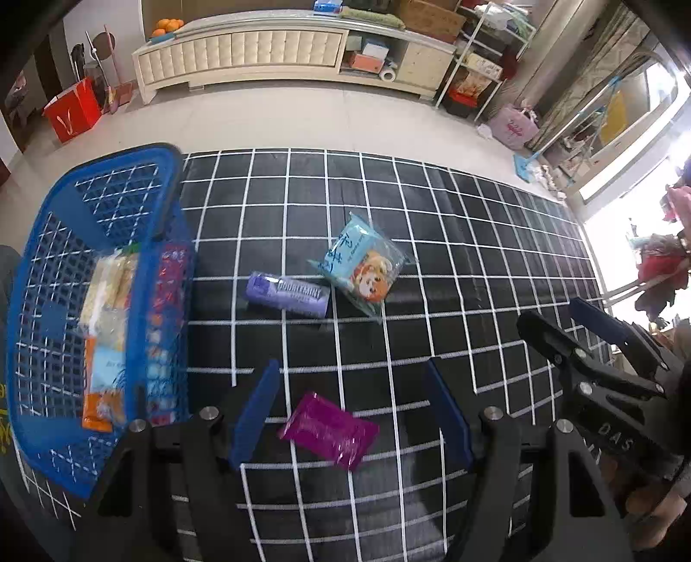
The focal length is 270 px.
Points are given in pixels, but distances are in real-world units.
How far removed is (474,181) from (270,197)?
1.066 feet

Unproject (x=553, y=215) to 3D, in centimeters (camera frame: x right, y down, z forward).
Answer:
(42.6, -15.7, 41.8)

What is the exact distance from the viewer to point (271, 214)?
0.28 m

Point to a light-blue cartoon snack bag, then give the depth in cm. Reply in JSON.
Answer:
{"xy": [365, 265], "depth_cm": 24.6}

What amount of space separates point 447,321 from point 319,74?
1.41 m

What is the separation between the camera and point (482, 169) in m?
1.11

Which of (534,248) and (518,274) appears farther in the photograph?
(534,248)

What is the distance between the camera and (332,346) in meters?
0.25

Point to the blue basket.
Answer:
[57,207]

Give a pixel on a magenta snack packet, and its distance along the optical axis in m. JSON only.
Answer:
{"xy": [329, 431], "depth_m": 0.214}

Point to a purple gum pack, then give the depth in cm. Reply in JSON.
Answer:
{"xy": [287, 294], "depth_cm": 23.6}

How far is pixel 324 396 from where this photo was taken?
0.23m

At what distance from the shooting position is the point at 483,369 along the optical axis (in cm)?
27.0

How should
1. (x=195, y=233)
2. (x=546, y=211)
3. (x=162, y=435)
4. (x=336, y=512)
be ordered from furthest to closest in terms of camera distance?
(x=546, y=211) > (x=195, y=233) > (x=336, y=512) > (x=162, y=435)

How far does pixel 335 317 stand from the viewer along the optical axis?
0.849 ft

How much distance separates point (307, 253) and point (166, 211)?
0.531 feet

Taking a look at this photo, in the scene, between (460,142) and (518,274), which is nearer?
(518,274)

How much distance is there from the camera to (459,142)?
3.772ft

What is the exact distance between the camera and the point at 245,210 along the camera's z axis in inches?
11.04

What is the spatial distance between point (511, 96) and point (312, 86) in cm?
118.5

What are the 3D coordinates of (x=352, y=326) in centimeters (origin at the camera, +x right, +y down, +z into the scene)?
(0.3, 3.6, 25.9)
